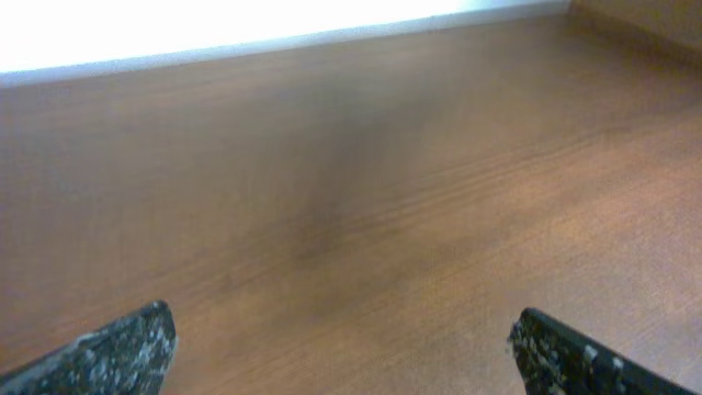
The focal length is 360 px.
I'd like the distance from the camera to pixel (x=112, y=88). ~17.6 inches.
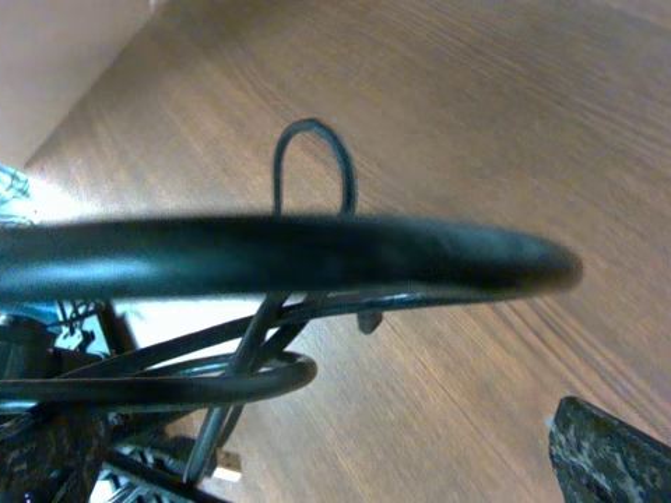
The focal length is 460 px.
I'd like the distance from the camera to pixel (x=332, y=468). ~14.7 inches.
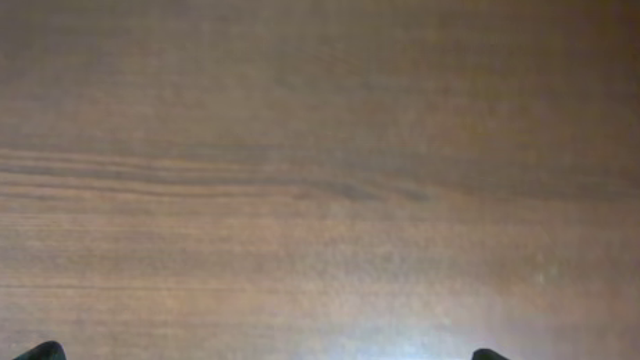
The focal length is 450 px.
I'd like the distance from the camera to pixel (x=24, y=11). ~13.4 inches.
